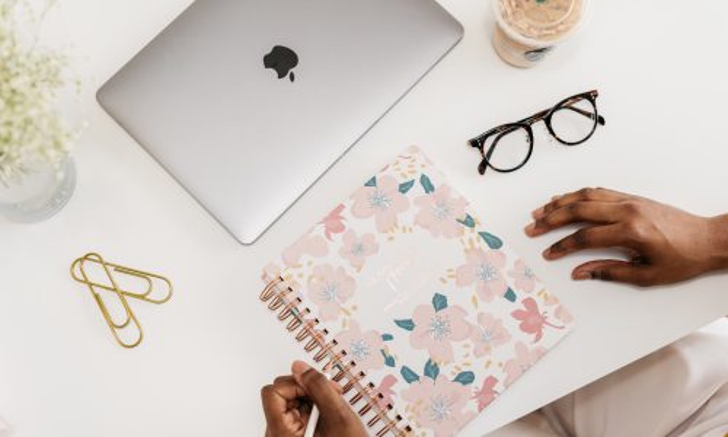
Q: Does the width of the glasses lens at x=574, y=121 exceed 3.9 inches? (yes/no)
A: no
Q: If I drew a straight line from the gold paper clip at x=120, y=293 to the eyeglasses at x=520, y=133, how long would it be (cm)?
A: Looks like 42.9 centimeters.
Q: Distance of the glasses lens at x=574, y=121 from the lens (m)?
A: The depth is 0.912 meters.
